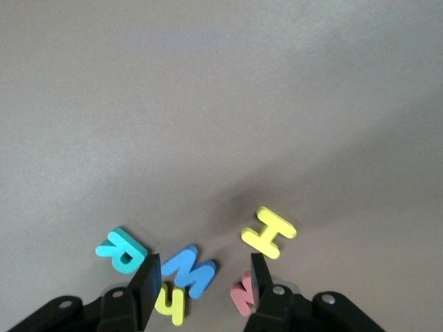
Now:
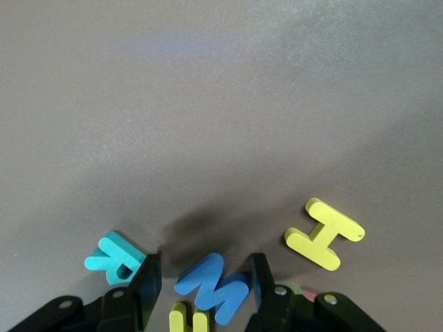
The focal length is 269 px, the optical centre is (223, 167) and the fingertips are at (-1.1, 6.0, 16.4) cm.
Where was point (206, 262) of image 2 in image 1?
[184, 251]
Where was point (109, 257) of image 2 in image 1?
[115, 247]
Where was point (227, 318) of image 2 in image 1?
[198, 294]
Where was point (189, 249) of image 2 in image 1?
[173, 240]
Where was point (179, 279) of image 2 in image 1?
[164, 263]
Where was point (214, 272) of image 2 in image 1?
[189, 258]
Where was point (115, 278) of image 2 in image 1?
[119, 263]
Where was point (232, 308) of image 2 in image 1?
[202, 286]
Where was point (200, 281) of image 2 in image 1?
[179, 265]
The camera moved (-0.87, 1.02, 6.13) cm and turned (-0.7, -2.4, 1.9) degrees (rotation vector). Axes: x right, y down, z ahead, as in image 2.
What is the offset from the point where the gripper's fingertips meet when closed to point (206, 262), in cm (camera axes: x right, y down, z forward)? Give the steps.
Match in image 1: (184, 251)
Lens distortion: small
With the camera's turn undone = (184, 251) rotated by (0.7, 2.4, -1.9) degrees = (198, 248)
Shift in y = 248 - 262 = -14 px
Pixels from centre = 248 - 167 = 81 px
Depth = (focal length · move down - pixels from centre · move ahead) / shift = (269 · 1.02 - 81 · 6.13) / (-14) = (274.38 - 496.53) / (-14) = -222.15 / (-14) = 15.9 cm
Right of the camera = (x - centre x) · depth / focal length = (206 - 223) · 15.9 / 269 = -1.0 cm
Down from the camera = (y - centre y) · depth / focal length = (262 - 167) · 15.9 / 269 = 5.6 cm
Offset = (right, down, depth) - fingertips = (-1.0, 5.6, 15.9) - (-1.1, 6.0, 16.4) = (0.1, -0.4, -0.5) cm
If I closed now, would that point be between the fingertips? yes
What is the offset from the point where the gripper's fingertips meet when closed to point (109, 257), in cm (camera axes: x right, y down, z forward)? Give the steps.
Match in image 1: (115, 247)
Lens distortion: small
With the camera's turn undone = (115, 247) rotated by (0.7, 2.4, -1.9) degrees = (131, 246)
Shift in x = 131 - 109 = 22 px
Pixels from centre = 131 - 223 = -92 px
Depth = (focal length · move right - pixels from centre · move ahead) / shift = (269 · (-0.87) - (-92) · 6.13) / 22 = (-234.03 - (-563.96)) / 22 = 329.93 / 22 = 15.0 cm
Right of the camera = (x - centre x) · depth / focal length = (109 - 223) · 15.0 / 269 = -6.4 cm
Down from the camera = (y - centre y) · depth / focal length = (257 - 167) · 15.0 / 269 = 5.0 cm
Offset = (right, down, depth) - fingertips = (-6.4, 5.0, 15.0) - (-1.1, 6.0, 16.4) = (-5.3, -1.0, -1.4) cm
If I closed now, would that point be between the fingertips? no
